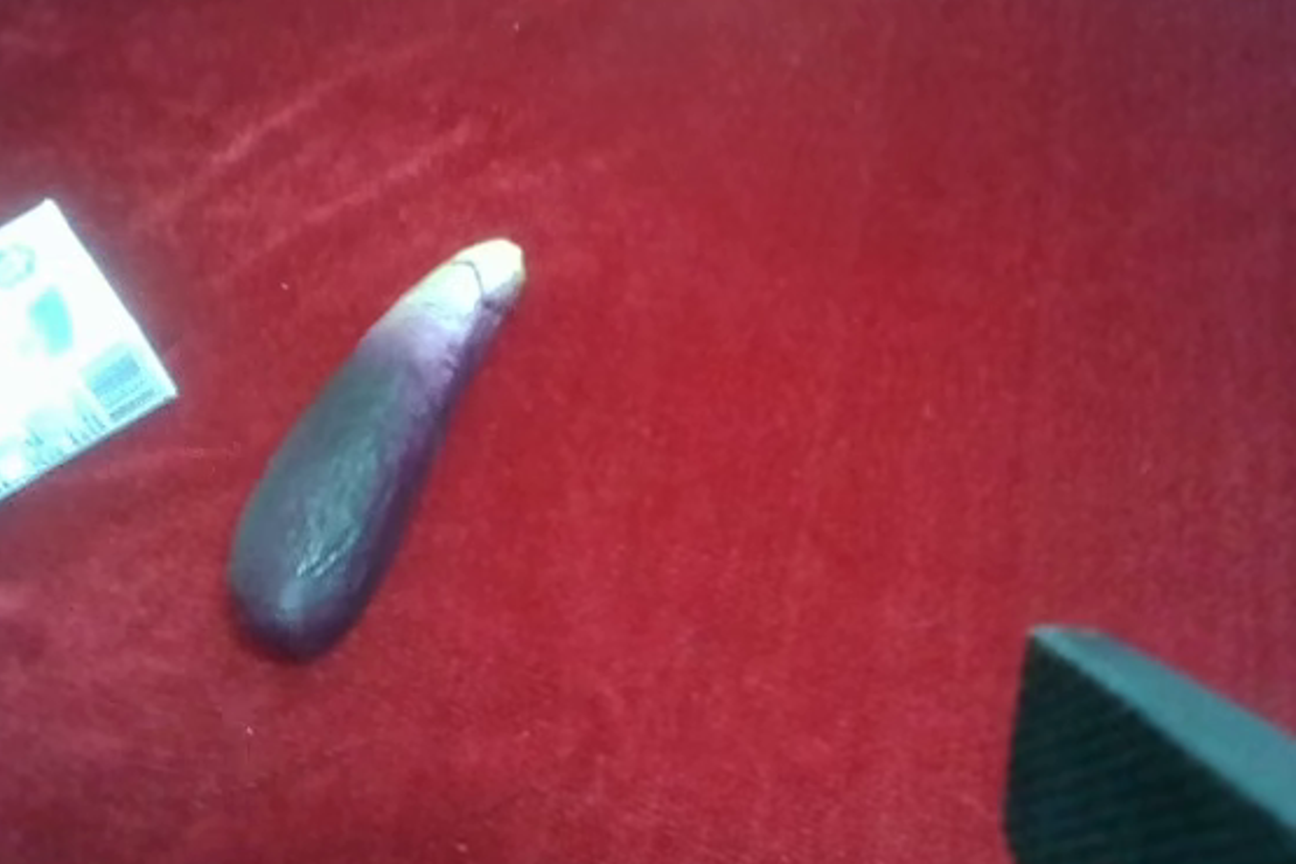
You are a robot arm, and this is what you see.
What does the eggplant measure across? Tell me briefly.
That'd be about 1.6 inches.

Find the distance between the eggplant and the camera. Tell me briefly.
That's 15.9 inches.

